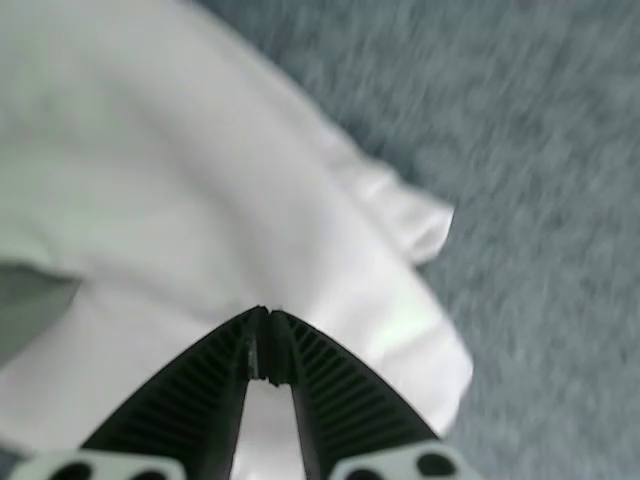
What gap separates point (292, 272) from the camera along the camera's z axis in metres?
0.145

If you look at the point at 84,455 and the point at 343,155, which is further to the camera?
the point at 343,155

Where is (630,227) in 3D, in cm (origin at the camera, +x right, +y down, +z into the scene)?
(11.6, -0.3, 16.7)

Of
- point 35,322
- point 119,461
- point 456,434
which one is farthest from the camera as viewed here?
point 456,434

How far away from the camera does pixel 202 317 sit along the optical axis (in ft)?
0.487

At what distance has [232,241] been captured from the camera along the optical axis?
0.481 feet

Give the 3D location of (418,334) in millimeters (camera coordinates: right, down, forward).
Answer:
(35, 33, 150)

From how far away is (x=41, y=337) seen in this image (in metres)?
0.145

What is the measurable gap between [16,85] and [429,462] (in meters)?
0.166

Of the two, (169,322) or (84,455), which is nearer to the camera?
(84,455)

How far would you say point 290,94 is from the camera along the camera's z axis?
0.151 metres

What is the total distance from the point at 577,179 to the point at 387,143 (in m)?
0.069

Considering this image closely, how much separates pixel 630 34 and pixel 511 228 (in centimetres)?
7.6

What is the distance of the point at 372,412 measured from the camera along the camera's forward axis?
89 mm

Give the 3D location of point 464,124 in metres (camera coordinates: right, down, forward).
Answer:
(0.053, -0.039, 0.160)

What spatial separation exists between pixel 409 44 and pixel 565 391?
144 millimetres

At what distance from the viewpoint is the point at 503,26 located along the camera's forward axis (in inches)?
6.05

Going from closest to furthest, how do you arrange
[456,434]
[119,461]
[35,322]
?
[119,461] → [35,322] → [456,434]

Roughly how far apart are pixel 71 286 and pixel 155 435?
0.083 m

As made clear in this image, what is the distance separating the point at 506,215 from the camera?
0.165 metres

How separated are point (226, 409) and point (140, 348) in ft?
0.223

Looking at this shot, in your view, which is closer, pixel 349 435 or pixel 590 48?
pixel 349 435

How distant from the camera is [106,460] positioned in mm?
71
